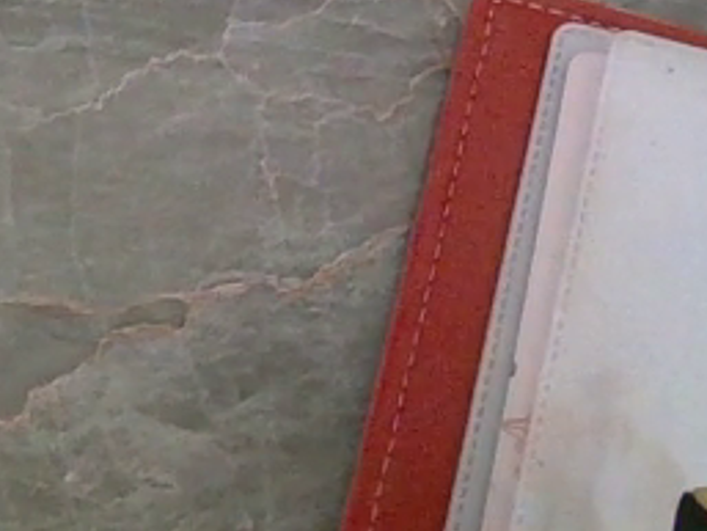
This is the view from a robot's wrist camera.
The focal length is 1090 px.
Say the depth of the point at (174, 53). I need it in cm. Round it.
The range from the camera to the point at (174, 53) is 16 cm.
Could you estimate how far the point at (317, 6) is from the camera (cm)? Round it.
The range from the camera to the point at (317, 6) is 16 cm.
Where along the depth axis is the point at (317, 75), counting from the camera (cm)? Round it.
The camera sees the point at (317, 75) at a depth of 16 cm.
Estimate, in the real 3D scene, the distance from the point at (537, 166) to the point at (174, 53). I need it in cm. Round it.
The segment joining the point at (537, 166) and the point at (174, 53) has a length of 5 cm.
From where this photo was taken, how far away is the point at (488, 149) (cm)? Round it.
The picture puts the point at (488, 149) at a depth of 15 cm.
